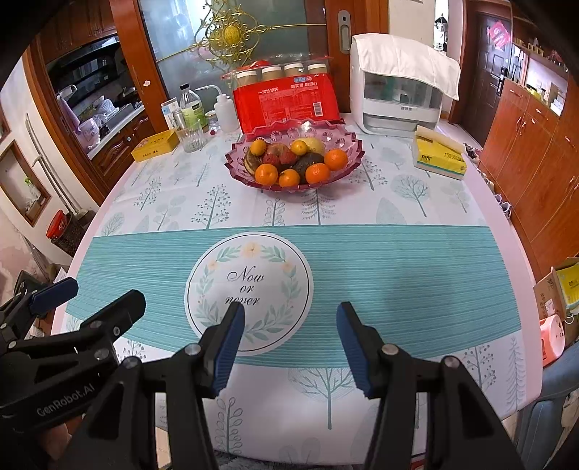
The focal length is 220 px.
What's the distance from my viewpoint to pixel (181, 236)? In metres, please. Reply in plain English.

Roughly 0.398 m.

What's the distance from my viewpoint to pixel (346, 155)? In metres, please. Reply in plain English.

Roughly 0.378 m.

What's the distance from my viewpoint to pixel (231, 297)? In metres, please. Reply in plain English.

Roughly 0.319 m.

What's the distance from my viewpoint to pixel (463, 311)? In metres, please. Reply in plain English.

Roughly 0.257 m.

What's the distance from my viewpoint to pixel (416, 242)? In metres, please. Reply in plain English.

Roughly 0.337 m.

